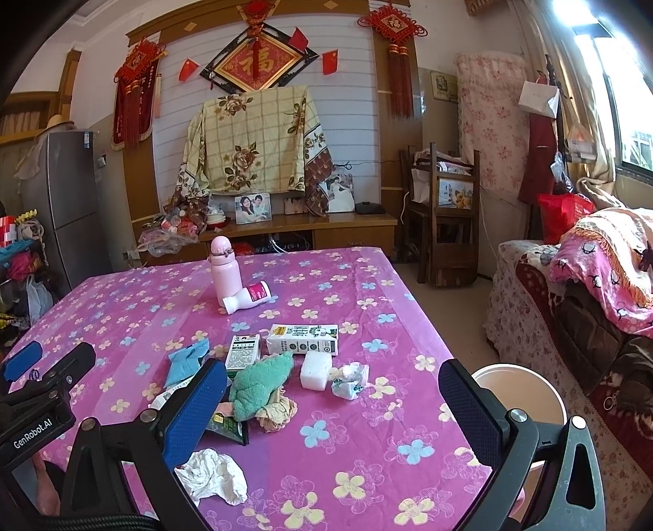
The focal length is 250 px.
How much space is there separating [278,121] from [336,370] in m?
1.61

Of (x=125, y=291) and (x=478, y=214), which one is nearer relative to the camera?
(x=125, y=291)

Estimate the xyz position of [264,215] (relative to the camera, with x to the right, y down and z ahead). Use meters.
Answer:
(-0.443, -0.514, 1.641)

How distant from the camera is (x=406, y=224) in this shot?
1.78 meters

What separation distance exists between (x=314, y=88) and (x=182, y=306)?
1702 millimetres

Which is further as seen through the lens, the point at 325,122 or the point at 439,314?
the point at 325,122

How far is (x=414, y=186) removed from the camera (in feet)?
5.17

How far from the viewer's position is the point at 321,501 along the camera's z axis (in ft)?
0.65

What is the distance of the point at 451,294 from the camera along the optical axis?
1.45 metres

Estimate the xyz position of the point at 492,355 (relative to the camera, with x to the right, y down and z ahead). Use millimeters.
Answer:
(738, 296, 935)

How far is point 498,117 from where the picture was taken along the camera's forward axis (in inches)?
42.89

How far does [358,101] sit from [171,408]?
1.99 metres

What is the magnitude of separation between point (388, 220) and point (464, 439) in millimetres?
1466

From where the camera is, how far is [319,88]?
1.37 metres

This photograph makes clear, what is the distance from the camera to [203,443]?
0.26 metres

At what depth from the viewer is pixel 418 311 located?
1.731 ft

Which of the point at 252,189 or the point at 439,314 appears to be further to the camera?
the point at 252,189

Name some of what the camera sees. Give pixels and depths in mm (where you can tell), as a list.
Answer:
- white bin [518,392]: 425 mm
- covered sofa [571,306]
- green plush toy [261,384]: 293 mm
- tissue [214,476]: 201 mm
